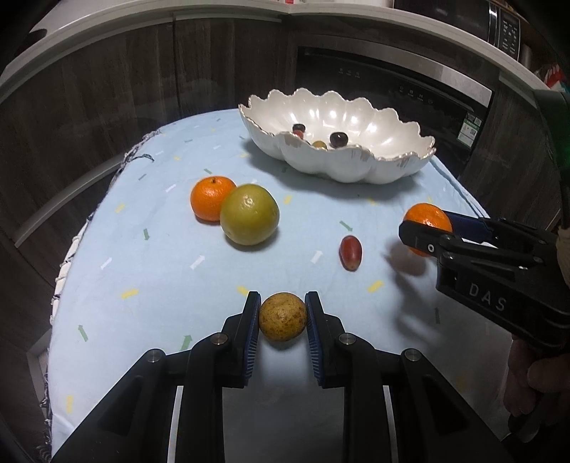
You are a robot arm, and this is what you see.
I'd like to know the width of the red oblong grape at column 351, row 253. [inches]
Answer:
That'd be about 0.8 in.
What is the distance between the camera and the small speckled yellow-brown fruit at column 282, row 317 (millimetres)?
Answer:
Maybe 101 mm.
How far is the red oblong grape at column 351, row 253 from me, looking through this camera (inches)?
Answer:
The camera is 6.6 in from the red oblong grape at column 351, row 253.
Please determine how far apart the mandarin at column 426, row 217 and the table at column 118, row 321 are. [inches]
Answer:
Around 9.7 in, point to point.
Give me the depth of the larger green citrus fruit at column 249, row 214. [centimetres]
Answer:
Around 15.6 cm.
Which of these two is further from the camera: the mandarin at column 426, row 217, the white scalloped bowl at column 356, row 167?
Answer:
The white scalloped bowl, it's more distant.
